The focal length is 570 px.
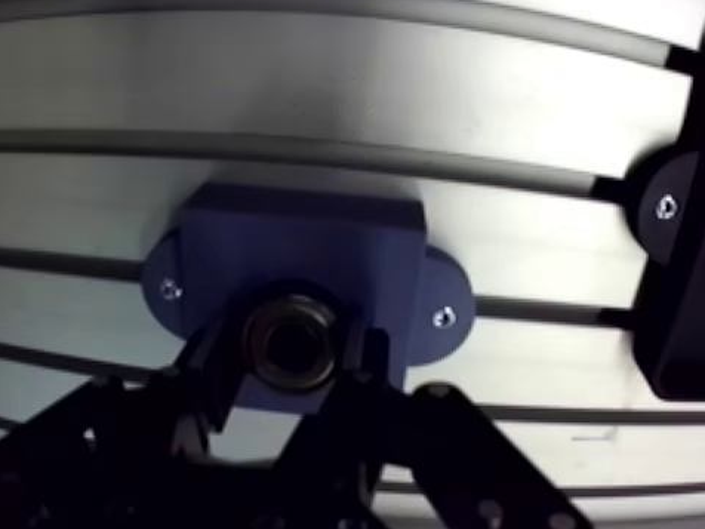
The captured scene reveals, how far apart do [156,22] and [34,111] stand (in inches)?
2.29

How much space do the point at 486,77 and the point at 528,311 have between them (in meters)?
0.090

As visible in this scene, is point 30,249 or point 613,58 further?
point 30,249

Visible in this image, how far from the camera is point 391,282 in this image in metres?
0.173

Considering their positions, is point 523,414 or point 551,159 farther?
point 523,414

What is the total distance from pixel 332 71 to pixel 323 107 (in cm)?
1.2

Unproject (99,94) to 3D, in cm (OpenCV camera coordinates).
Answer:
(-8.7, -5.8, 17.5)

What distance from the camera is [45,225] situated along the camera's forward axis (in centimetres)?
19.8

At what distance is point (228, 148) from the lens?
0.187 metres

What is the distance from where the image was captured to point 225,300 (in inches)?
7.01

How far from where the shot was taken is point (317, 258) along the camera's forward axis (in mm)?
171

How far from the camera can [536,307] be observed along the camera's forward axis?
0.683ft

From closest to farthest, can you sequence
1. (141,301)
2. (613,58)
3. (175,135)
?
1. (613,58)
2. (175,135)
3. (141,301)

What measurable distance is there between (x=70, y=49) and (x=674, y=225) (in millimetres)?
217

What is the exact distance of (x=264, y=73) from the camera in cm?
17.0

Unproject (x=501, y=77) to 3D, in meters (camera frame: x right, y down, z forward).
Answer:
(0.045, -0.058, 0.165)

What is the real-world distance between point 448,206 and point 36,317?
0.177m

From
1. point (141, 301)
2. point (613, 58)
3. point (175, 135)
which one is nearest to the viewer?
point (613, 58)

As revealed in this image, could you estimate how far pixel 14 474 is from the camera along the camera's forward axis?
0.327 feet

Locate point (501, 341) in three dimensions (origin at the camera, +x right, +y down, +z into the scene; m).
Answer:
(0.056, 0.029, 0.208)

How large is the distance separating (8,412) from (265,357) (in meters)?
0.175

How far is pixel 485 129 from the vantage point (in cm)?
17.3

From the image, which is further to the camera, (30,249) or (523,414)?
(523,414)
